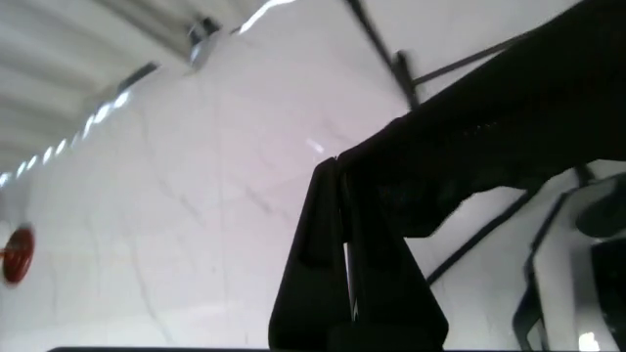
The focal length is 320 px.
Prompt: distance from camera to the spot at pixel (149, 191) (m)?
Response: 1.59

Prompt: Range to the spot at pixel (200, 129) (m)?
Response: 1.52

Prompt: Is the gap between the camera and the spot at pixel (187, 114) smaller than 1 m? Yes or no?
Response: No

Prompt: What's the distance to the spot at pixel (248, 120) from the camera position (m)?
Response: 1.38

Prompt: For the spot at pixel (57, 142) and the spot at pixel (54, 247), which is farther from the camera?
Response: spot at pixel (57, 142)

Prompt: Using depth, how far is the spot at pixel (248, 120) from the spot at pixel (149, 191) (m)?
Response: 0.66

